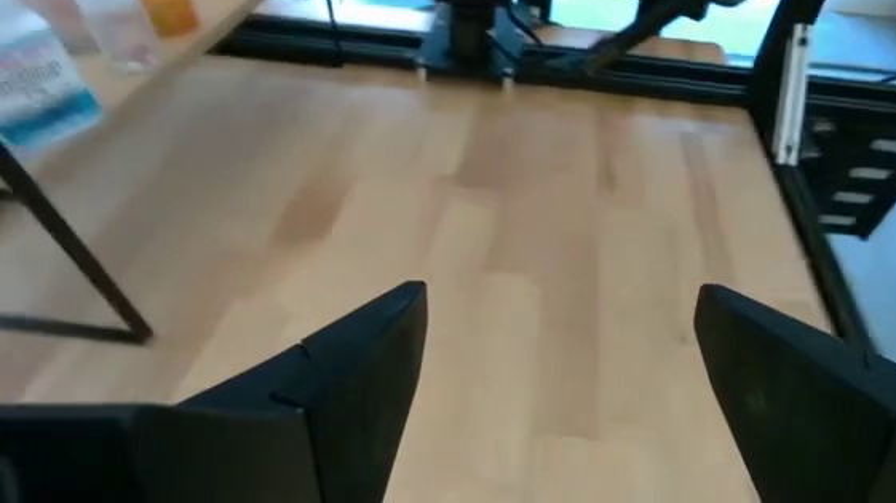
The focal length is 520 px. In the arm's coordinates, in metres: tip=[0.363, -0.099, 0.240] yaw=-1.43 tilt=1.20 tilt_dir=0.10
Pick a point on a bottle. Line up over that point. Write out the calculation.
Bottle: at (51, 109)
Spot straight below the gripper: below the image
Error right in the image ≈ -0.261 m
Error up in the image ≈ 0.183 m
Image right, in the arm's axes = (cos(yaw), sin(yaw)) = (cos(-1.43), sin(-1.43)) = (0.140, -0.990)
Image up, in the arm's axes = (-sin(yaw), cos(yaw)) = (0.990, 0.140)
Move = error right × image right + error up × image up = -0.261 × (0.140, -0.990) + 0.183 × (0.990, 0.140) = (0.145, 0.284) m
Target = tip + move = (0.363, -0.099) + (0.145, 0.284) = (0.508, 0.185) m
Distance to move = √(0.145² + 0.284²) = 0.319 m
Lined up before moving (within 0.02 m)? 0.319 ≥ 0.02, so no
